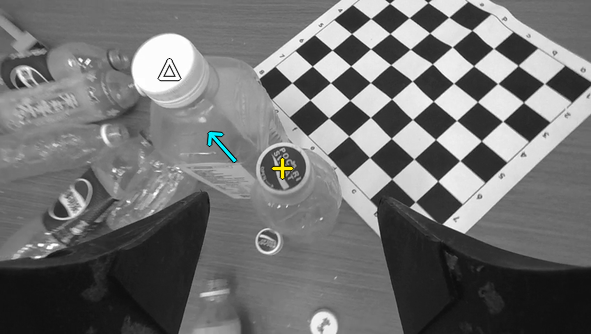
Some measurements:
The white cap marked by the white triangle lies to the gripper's left.
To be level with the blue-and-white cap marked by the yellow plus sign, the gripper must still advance 2 cm.
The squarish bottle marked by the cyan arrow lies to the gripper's left.
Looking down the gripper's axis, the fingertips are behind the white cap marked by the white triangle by 7 cm.
